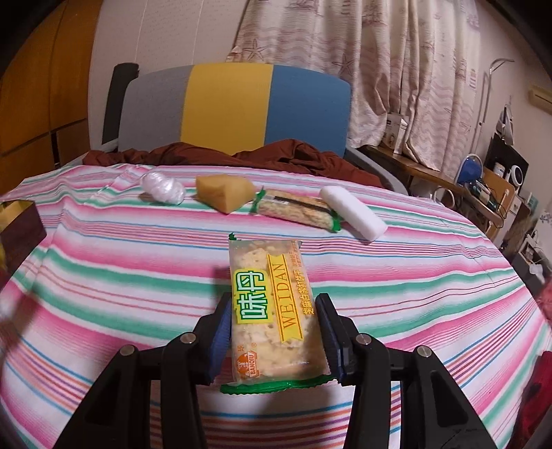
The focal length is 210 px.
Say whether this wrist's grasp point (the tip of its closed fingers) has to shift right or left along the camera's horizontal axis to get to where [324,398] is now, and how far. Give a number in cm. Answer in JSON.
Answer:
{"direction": "right", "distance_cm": 2.9}

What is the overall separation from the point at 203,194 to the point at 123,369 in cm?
23.9

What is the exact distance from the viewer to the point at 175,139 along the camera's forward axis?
31.47 inches

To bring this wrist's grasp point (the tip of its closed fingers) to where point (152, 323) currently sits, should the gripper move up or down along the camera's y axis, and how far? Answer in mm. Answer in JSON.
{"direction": "down", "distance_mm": 21}

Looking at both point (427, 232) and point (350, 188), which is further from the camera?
point (350, 188)

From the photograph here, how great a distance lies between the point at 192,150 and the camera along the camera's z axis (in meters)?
0.41

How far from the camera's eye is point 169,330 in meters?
0.12

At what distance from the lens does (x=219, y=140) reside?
0.82 meters

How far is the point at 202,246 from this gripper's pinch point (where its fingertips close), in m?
0.11

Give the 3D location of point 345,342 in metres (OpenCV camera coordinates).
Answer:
(0.029, 0.042, 0.079)

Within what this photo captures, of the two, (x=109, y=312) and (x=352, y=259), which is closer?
(x=109, y=312)

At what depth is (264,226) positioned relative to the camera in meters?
0.25

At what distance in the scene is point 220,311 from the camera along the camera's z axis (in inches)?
3.94

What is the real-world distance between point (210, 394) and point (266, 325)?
0.186ft

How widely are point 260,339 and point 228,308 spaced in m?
0.02

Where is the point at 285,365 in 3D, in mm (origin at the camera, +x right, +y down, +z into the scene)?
(5, 57, 88)

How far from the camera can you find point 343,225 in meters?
0.27

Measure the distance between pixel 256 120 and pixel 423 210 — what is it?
28.68 inches

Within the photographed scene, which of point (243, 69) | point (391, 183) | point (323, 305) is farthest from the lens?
point (243, 69)

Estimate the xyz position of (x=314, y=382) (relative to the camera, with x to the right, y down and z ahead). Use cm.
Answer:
(1.9, 7.0, 8.8)

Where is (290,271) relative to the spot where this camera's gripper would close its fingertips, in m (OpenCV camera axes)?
(0.009, -0.019, 0.001)

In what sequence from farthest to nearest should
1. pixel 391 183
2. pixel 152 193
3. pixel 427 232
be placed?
pixel 391 183 > pixel 427 232 > pixel 152 193

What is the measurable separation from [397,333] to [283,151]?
1.700ft

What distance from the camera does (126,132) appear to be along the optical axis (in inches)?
29.69

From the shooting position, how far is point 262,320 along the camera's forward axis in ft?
0.34

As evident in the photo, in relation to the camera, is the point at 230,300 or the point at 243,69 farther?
the point at 243,69

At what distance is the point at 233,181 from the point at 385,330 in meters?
0.23
